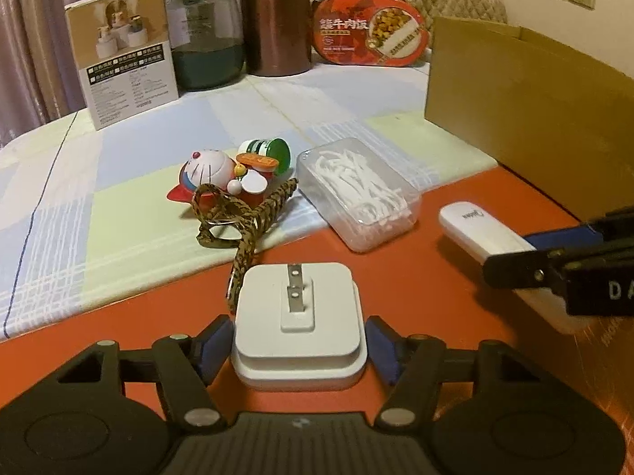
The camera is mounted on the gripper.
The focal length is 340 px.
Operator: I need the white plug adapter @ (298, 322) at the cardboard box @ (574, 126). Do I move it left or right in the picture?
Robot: Right
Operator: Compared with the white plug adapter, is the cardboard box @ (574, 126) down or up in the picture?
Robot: Up
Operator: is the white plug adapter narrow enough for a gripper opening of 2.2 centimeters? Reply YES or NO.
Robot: NO
